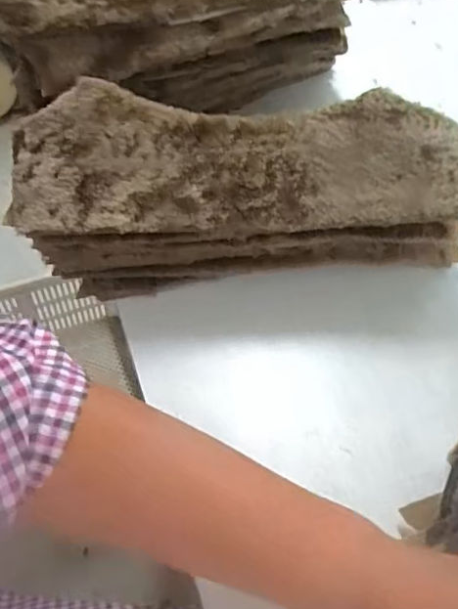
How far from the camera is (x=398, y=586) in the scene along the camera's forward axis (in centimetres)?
24.4

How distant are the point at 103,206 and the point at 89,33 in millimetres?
178

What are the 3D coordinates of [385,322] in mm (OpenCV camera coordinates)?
(126, 14, 457)

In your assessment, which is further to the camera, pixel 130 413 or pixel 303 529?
pixel 130 413

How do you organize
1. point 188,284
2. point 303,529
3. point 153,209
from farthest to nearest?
1. point 188,284
2. point 153,209
3. point 303,529

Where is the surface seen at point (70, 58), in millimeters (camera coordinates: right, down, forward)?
(-137, -214, 484)

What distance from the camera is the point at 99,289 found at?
0.466m

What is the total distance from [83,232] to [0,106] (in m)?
1.676

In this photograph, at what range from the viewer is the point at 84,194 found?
42.2cm

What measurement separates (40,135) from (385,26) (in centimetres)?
61.2

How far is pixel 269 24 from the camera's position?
0.553 m

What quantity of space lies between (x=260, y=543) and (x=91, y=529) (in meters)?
0.093

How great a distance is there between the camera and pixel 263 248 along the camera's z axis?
450 millimetres

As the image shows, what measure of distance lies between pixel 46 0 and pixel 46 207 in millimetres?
193

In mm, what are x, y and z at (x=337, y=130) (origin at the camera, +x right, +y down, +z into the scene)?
(88, -142, 458)

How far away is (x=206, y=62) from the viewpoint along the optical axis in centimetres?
54.9

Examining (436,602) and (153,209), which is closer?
(436,602)

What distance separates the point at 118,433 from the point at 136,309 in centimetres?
18.4

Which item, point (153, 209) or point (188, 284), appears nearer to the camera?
point (153, 209)

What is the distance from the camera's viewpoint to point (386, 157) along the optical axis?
435 millimetres

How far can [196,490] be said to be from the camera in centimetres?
27.8

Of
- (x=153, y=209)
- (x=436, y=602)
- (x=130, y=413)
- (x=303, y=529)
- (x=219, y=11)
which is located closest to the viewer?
(x=436, y=602)

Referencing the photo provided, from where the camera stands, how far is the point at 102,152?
0.434 m
